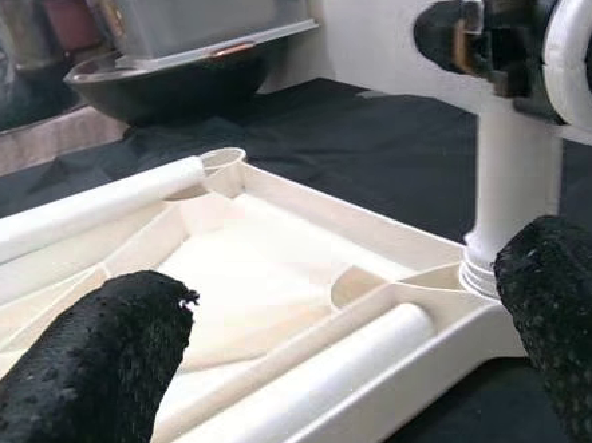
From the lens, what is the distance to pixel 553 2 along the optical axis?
0.536 ft

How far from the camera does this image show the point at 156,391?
0.084m

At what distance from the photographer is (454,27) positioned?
19.8 centimetres

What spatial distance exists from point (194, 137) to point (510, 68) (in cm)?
56.0

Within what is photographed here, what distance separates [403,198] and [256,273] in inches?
5.51

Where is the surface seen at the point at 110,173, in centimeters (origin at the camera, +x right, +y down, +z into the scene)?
(-21.4, -5.5, 64.1)

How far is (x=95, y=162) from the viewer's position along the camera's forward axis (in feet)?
2.282

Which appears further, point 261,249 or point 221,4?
point 221,4

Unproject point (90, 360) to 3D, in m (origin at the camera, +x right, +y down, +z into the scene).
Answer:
(-0.026, 0.017, 0.069)

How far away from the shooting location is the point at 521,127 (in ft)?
0.702

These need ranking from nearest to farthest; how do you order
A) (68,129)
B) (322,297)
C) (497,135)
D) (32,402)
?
(32,402) → (497,135) → (322,297) → (68,129)

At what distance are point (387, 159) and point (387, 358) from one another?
1.008ft

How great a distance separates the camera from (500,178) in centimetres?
22.9

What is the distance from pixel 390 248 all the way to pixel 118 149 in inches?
19.87

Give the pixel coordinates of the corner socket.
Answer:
[490, 277]

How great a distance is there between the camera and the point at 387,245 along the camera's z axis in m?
0.339

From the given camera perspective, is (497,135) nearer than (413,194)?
Yes

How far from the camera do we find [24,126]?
1.012 m
